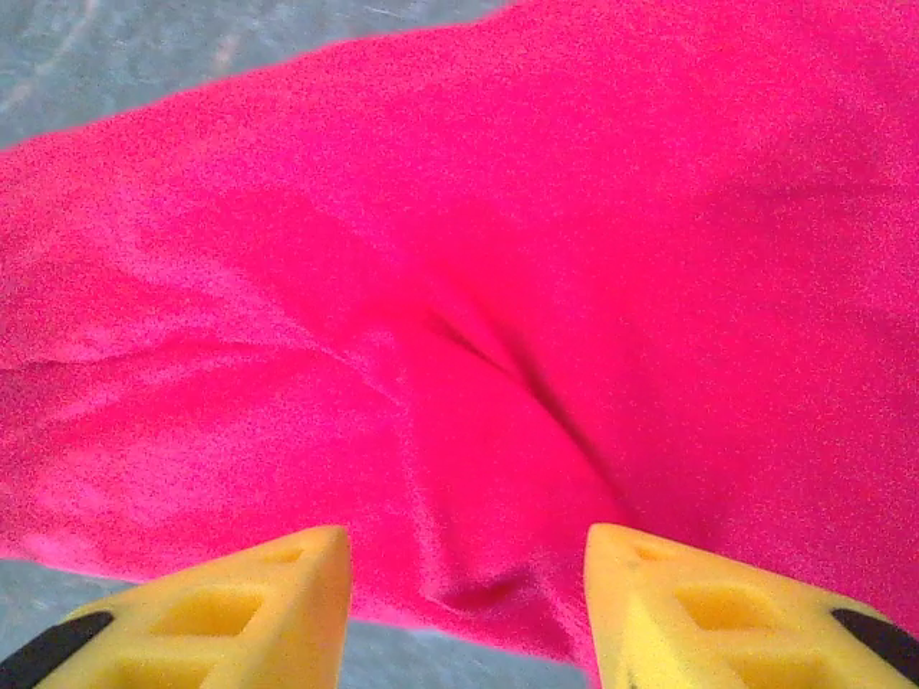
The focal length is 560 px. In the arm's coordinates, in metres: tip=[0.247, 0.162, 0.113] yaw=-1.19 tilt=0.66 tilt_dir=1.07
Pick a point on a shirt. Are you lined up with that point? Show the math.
Shirt: at (488, 330)
Where the gripper would land if lowered straight down: (587, 469)
Offset right in the picture ≈ -0.032 m
Offset up in the picture ≈ 0.042 m
Picture right, in the arm's axes = (cos(yaw), sin(yaw)) = (cos(-1.19), sin(-1.19)) = (0.372, -0.928)
Picture up, in the arm's axes = (-sin(yaw), cos(yaw)) = (0.928, 0.372)
Move = offset right × picture right + offset up × picture up = -0.032 × (0.372, -0.928) + 0.042 × (0.928, 0.372) = (0.027, 0.045) m
New position = tip + move = (0.247, 0.162) + (0.027, 0.045) = (0.274, 0.207) m
Distance to move = √(0.027² + 0.045²) = 0.052 m
Lined up (within 0.02 m)? 0.052 ≥ 0.02, so no
